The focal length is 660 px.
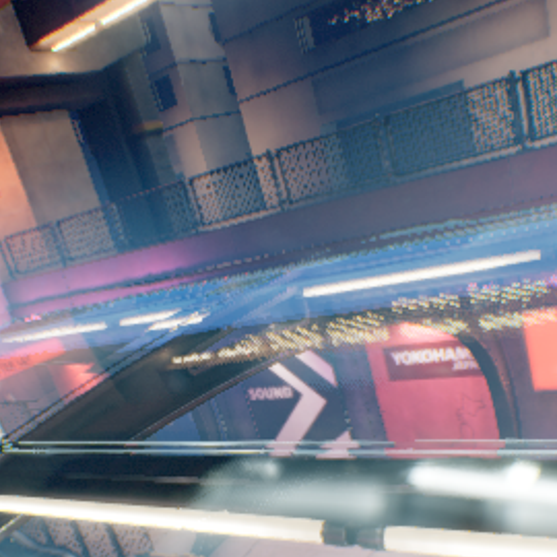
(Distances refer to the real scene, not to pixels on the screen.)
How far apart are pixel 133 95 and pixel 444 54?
47.3 feet

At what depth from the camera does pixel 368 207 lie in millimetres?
13522

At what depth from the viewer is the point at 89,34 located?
938 inches

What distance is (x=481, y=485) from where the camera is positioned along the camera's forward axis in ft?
6.66

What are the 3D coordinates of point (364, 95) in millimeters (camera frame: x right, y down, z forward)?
(4122, -8586, 35089)

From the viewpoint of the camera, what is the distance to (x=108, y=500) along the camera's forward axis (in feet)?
10.4

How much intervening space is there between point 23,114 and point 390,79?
17467 mm

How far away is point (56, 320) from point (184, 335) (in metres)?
4.21

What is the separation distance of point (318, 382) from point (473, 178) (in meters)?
5.49

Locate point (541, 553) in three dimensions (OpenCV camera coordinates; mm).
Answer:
(740, 778, 1776)

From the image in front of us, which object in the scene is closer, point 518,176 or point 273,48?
point 518,176

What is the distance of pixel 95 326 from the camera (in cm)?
784

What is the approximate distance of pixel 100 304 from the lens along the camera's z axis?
12298mm

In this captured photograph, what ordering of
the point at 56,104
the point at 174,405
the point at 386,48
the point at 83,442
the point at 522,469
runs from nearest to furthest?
1. the point at 522,469
2. the point at 83,442
3. the point at 174,405
4. the point at 56,104
5. the point at 386,48

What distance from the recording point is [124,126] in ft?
92.6

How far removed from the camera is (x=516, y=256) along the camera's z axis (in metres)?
5.21

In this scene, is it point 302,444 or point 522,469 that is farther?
point 302,444

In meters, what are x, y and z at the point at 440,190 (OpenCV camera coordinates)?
(2.93, -1.47, 12.73)

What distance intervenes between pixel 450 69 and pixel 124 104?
49.1 ft

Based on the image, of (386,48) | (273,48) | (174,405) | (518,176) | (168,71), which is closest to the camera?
(174,405)

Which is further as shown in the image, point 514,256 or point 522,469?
point 514,256

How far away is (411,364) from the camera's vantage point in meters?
13.7

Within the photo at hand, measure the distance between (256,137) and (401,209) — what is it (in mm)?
26207
